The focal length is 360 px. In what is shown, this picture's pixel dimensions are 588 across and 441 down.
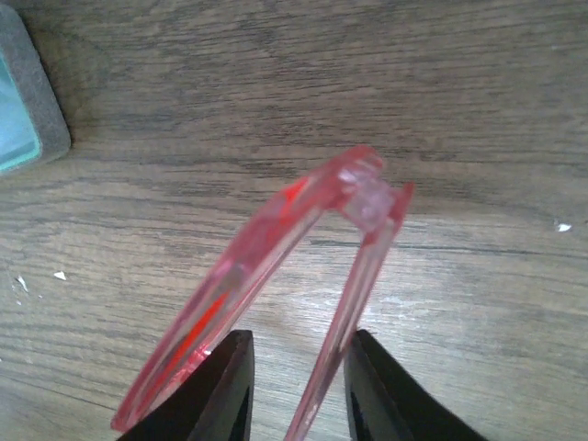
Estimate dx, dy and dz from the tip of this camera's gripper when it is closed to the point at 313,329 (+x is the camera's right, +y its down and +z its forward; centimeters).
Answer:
(0.8, 1.2, 5.8)

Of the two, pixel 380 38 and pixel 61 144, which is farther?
pixel 61 144

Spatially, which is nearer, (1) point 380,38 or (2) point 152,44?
(1) point 380,38

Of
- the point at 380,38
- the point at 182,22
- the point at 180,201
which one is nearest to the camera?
the point at 380,38

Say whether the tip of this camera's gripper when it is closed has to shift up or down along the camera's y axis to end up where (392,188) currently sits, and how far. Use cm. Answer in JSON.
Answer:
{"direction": "up", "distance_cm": 4.5}

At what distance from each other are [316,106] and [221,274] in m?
0.083

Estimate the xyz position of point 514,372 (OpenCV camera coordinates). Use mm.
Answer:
(81, 55, 129)

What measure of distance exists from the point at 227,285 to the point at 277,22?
107 mm

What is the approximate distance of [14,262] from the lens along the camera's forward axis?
21.3 centimetres

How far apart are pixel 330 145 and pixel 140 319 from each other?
0.138 meters

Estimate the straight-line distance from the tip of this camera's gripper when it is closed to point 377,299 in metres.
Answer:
0.054

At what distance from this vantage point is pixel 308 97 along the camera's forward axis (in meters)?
0.124

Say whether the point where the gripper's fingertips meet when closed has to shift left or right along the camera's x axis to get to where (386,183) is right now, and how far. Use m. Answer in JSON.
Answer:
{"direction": "right", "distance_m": 0.031}

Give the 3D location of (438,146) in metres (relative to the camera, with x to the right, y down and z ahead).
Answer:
(0.047, -0.024, 0.115)

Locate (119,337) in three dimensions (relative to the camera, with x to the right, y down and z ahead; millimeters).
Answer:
(-97, 66, 200)

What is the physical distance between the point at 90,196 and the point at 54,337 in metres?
0.111

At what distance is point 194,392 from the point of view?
61 millimetres

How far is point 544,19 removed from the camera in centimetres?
9.6

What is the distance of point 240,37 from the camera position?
126mm

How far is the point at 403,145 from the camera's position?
0.388 feet

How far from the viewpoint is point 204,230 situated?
15.7 centimetres

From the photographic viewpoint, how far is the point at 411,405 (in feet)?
0.187

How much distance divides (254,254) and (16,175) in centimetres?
14.2

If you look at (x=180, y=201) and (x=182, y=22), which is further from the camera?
(x=180, y=201)

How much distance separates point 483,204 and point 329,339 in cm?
8.1

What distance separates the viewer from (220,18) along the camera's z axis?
0.126 metres

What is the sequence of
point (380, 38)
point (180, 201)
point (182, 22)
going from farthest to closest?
1. point (180, 201)
2. point (182, 22)
3. point (380, 38)
